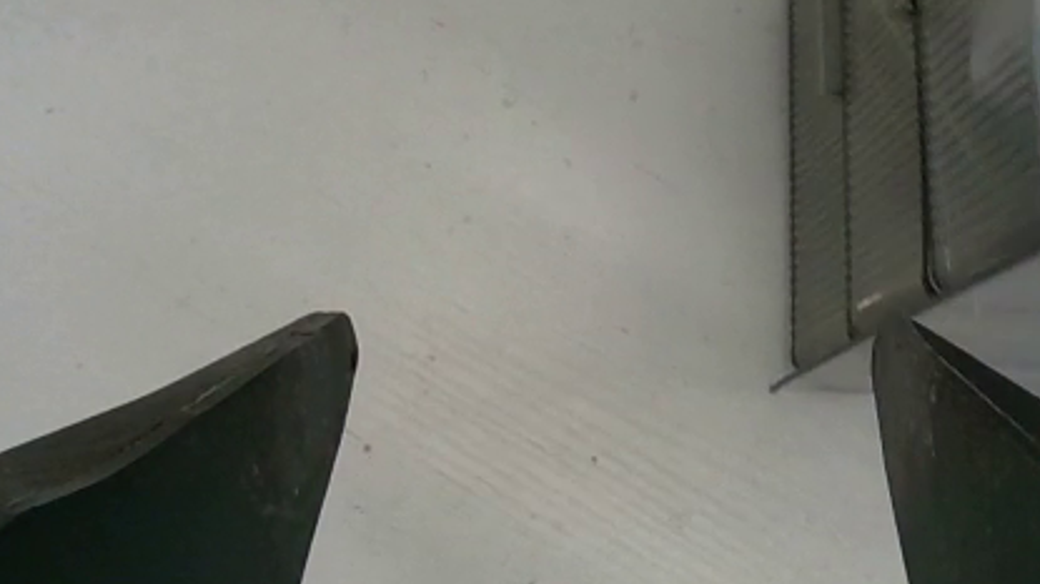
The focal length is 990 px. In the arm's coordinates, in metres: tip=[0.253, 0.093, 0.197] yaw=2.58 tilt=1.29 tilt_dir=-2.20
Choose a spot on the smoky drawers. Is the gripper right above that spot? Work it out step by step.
Smoky drawers: at (863, 41)
Going straight down, the gripper lands at: (504, 495)
Gap right in the picture ≈ 0.099 m
Gap up in the picture ≈ 0.137 m
Picture right, in the arm's axes = (cos(yaw), sin(yaw)) = (cos(2.58), sin(2.58)) = (-0.846, 0.533)
Picture up, in the arm's axes = (-sin(yaw), cos(yaw)) = (-0.533, -0.846)
Move = gap right × picture right + gap up × picture up = 0.099 × (-0.846, 0.533) + 0.137 × (-0.533, -0.846) = (-0.157, -0.063) m
New position = tip + move = (0.253, 0.093) + (-0.157, -0.063) = (0.096, 0.030) m
Distance to move = √((-0.157)² + (-0.063)²) = 0.169 m
Lined up (within 0.02 m)? 0.169 ≥ 0.02, so no
